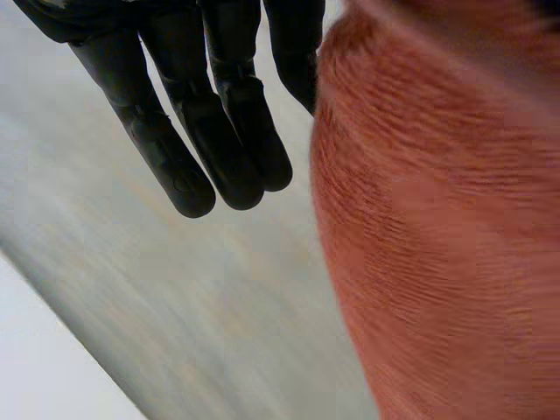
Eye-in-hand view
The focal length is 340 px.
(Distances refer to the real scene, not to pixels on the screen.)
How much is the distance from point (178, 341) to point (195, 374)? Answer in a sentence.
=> The actual distance between point (178, 341) and point (195, 374) is close to 53 mm.
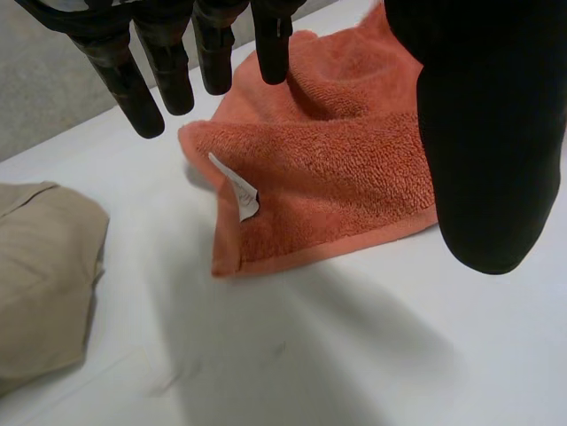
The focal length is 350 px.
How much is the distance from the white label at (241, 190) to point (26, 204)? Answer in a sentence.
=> The actual distance between the white label at (241, 190) and point (26, 204) is close to 178 mm.
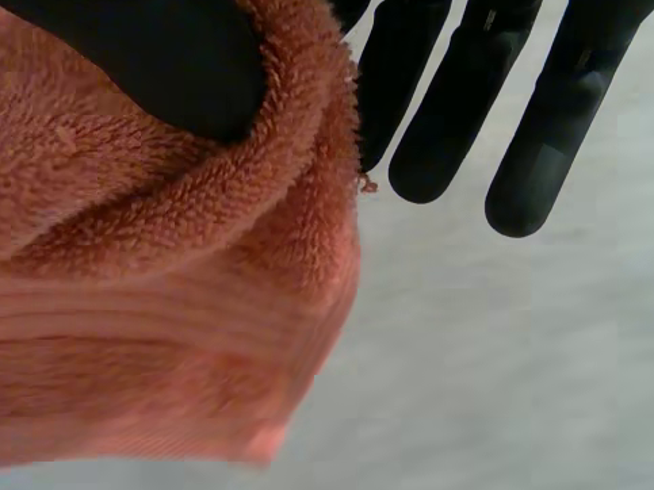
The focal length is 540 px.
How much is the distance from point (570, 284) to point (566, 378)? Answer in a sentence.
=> The actual distance between point (570, 284) and point (566, 378) is close to 85 mm.
